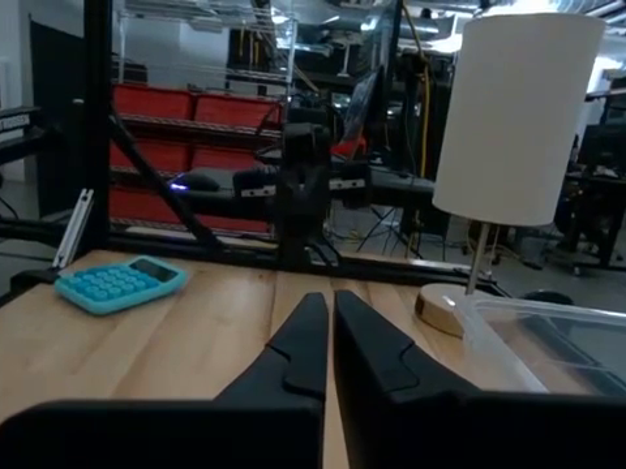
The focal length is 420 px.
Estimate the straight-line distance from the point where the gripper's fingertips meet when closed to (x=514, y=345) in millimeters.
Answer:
278

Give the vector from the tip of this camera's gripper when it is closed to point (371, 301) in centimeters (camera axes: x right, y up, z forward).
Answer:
(8.7, -8.6, 56.4)

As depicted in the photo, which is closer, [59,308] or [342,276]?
[59,308]

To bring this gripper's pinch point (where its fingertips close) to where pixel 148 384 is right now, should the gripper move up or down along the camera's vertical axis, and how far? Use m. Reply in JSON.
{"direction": "down", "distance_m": 0.122}

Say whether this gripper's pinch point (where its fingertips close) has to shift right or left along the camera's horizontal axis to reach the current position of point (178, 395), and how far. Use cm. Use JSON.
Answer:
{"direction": "left", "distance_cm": 12.6}

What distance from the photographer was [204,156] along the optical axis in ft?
8.884

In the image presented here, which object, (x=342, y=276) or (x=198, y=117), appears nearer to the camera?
(x=342, y=276)

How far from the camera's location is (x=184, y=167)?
271.3 cm

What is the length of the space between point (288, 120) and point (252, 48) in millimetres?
4301

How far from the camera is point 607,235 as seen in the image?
4.391 meters

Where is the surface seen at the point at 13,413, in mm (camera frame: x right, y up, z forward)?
(-243, -146, 322)

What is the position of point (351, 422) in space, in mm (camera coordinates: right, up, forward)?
(7, -35, 80)

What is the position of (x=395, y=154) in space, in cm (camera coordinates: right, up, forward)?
(26.7, 26.3, 142.0)

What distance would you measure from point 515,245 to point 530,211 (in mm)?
4495

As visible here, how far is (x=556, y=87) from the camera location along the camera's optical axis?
0.513 metres

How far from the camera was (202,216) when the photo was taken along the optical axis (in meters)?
1.106

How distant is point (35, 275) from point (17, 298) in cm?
6.6

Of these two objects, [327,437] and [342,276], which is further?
[342,276]

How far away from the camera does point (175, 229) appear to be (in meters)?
0.854

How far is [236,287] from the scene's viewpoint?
65.3 centimetres

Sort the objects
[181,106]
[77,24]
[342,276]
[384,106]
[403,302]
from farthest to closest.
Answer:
[77,24] → [181,106] → [384,106] → [342,276] → [403,302]

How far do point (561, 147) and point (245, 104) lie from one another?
2372mm

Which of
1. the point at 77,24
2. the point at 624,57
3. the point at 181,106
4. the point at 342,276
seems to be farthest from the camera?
the point at 624,57

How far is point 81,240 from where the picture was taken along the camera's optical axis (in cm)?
69.5

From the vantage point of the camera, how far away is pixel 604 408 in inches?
1.45

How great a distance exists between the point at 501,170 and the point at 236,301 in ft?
1.273

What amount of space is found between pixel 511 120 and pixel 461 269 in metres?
0.400
